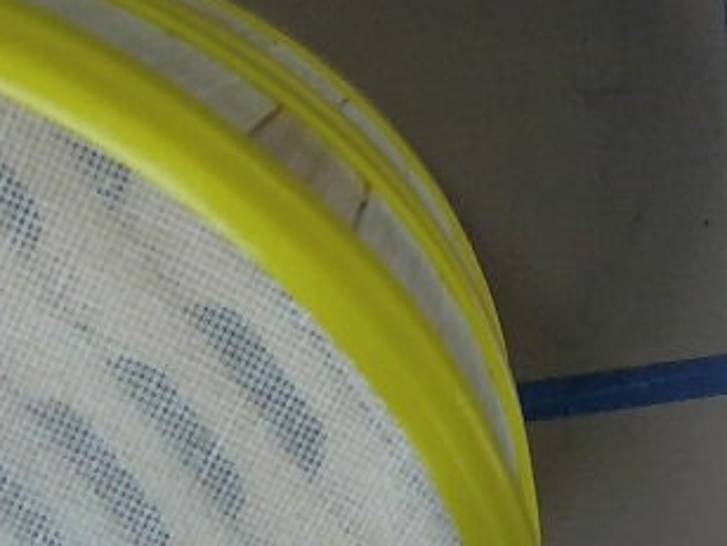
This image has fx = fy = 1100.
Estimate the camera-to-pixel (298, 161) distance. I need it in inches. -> 5 inches.
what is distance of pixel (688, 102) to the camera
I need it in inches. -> 9 inches.
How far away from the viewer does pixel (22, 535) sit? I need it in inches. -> 7 inches.
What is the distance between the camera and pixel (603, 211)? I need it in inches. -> 10 inches.
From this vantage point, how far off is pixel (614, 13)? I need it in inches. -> 9 inches.
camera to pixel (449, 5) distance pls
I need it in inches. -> 9 inches.
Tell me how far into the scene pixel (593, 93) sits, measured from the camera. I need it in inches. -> 9 inches.
